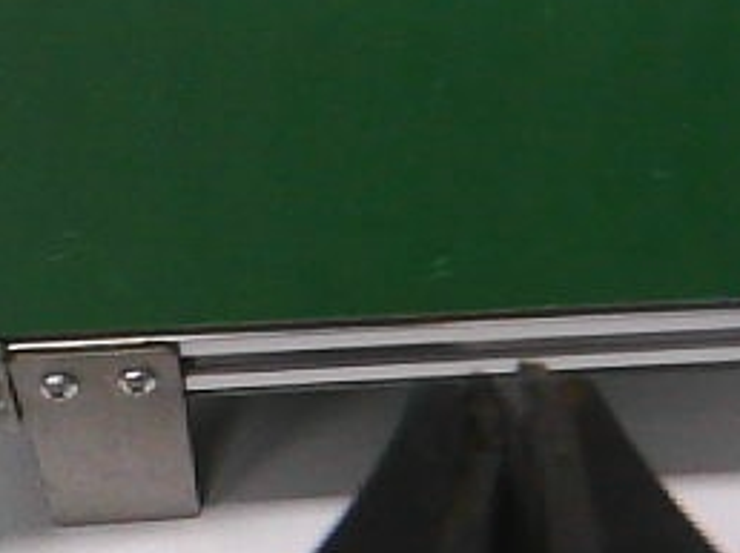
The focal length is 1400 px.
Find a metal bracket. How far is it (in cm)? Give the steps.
Position in the image: (101, 402)
Edge pixels: (34, 441), (184, 420)
Apparent size = √((184 - 34)² + (441 - 420)²) = 151 px
Real size ≈ 3.2 cm
Distance = focal length × real size / apparent size = 1400 × 3.2 / 151 = 29.7 cm
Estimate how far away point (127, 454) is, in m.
0.312
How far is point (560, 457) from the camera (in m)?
0.100
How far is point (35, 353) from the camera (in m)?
0.284
